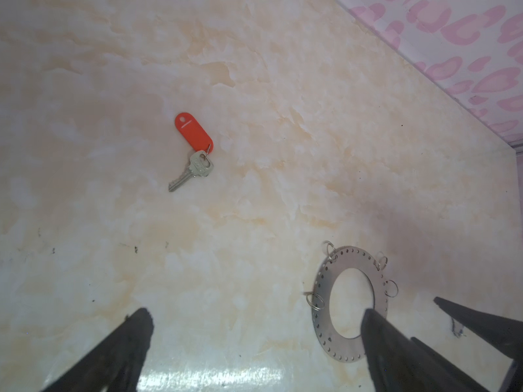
How should the jaws travel relative to themselves to get to the red-tagged key?
Move the gripper 67mm to the left, 47mm up and 180mm forward.
